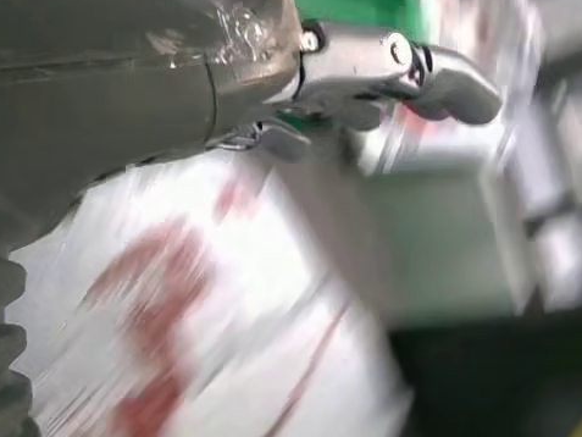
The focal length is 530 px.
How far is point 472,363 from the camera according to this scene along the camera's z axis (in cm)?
30.7

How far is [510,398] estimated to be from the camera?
29.3cm

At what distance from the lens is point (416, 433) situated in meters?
0.34

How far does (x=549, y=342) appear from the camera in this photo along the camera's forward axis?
0.895 ft

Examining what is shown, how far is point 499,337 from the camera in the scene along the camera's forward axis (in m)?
0.29

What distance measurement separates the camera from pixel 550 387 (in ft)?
0.91

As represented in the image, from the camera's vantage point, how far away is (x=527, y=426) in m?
0.29

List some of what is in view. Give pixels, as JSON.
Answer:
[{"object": "parcel", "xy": [200, 393]}]

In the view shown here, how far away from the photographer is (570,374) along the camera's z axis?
268 millimetres
